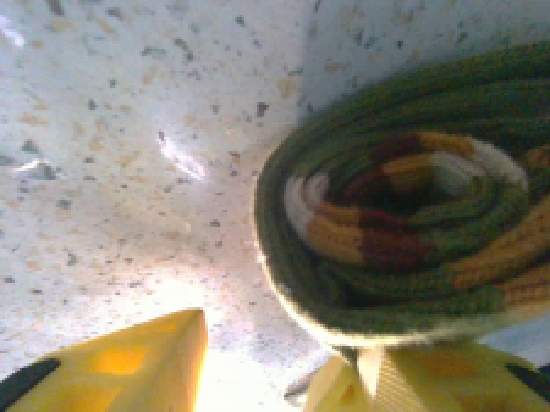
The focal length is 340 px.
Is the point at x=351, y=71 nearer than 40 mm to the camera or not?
No
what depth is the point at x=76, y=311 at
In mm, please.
105 mm
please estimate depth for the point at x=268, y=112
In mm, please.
69 mm
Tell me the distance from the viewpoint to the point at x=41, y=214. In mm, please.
74 mm
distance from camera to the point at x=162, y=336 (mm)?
74 mm
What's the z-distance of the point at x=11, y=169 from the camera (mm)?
64 mm
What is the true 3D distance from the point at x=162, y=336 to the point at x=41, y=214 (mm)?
38 mm
